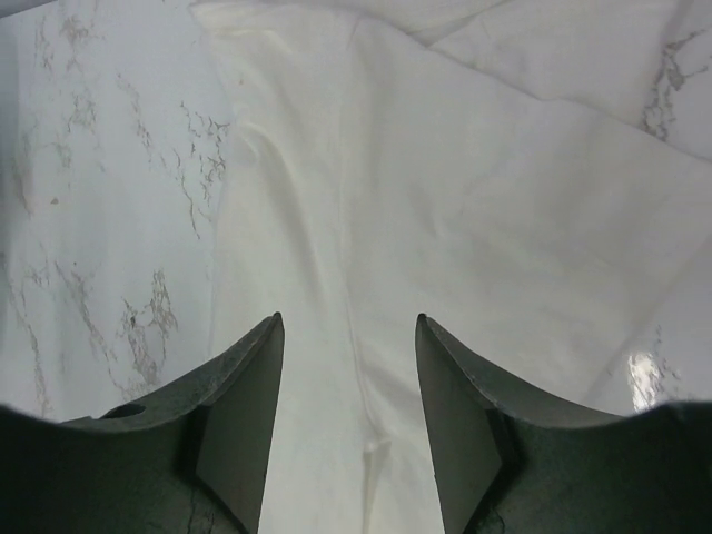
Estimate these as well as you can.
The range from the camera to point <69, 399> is forty centimetres.
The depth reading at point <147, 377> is thirty-four centimetres.
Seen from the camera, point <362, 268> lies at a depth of twenty-five centimetres.
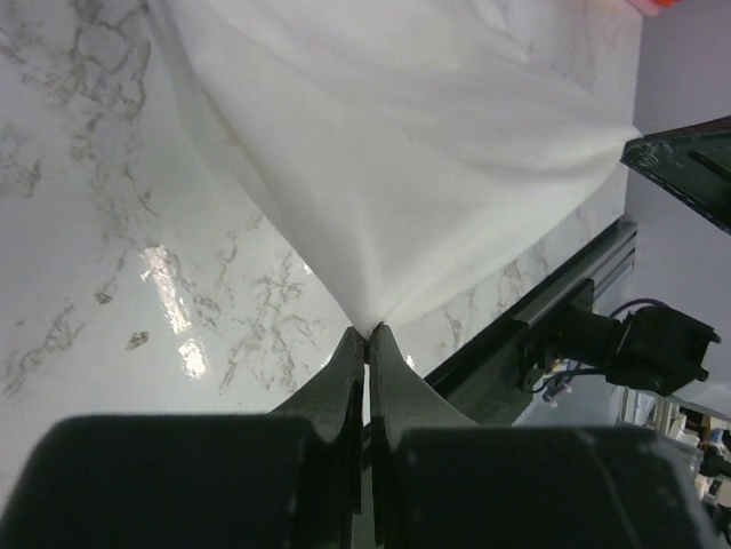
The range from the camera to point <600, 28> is forty-nine centimetres.
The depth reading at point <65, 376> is eighteen centimetres.
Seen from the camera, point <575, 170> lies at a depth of twenty-two centimetres.
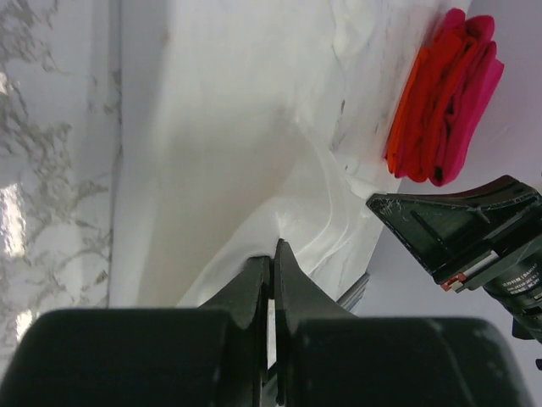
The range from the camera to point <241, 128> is twenty-two centimetres.
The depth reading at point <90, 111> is fourteen centimetres.
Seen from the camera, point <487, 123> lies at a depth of sixty-six centimetres.
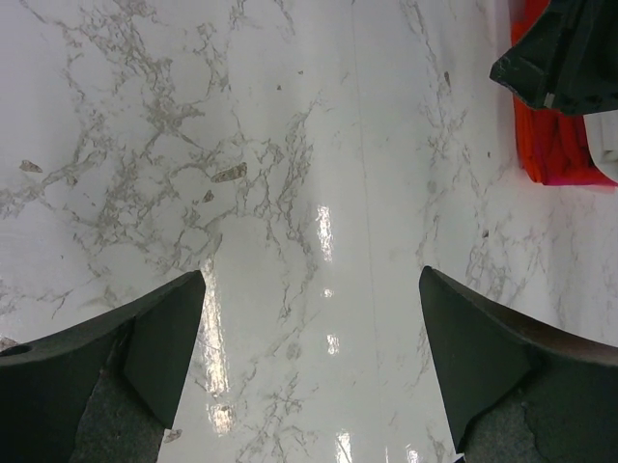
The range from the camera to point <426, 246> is thirty-five centimetres.
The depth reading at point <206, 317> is twenty-four centimetres.
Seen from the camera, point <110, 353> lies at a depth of eight centimetres.
